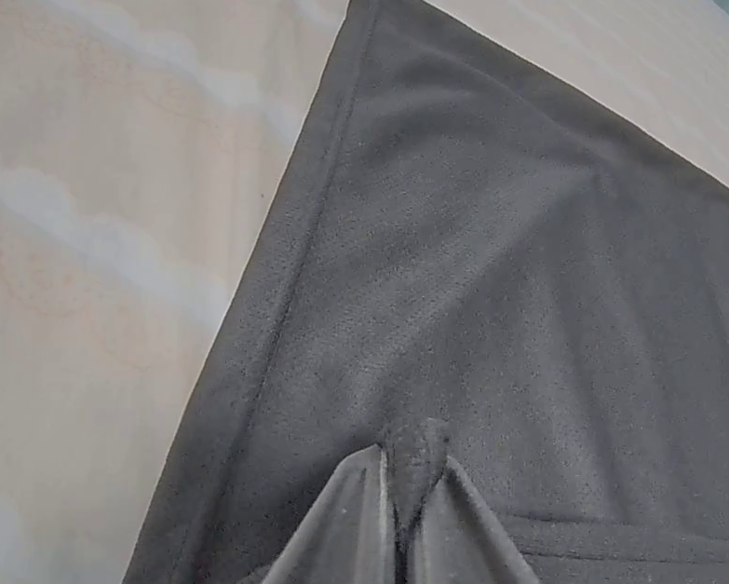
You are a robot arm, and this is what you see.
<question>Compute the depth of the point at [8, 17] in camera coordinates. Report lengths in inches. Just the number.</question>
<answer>5.4</answer>
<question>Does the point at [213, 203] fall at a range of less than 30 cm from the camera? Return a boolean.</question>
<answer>True</answer>
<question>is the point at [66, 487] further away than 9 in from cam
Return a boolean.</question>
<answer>False</answer>
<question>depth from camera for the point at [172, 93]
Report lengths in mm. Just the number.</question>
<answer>156</answer>
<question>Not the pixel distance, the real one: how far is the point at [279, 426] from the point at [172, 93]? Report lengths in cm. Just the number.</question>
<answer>11.8</answer>
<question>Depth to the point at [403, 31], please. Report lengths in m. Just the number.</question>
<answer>0.222</answer>
